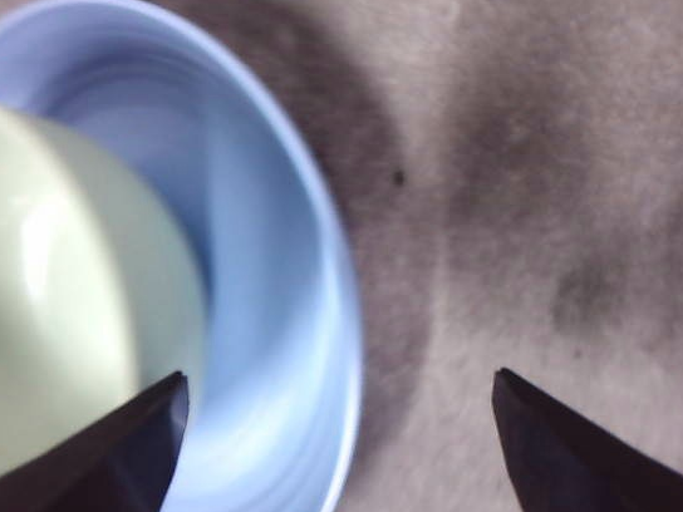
If the bowl located at (x=68, y=299) were pushed a little toward the left edge of the frame, would it get farther from the centre? -> yes
Turning the camera which way, left or right, would succeed in moving the bowl located at (x=68, y=299) toward the centre of the frame? -> left
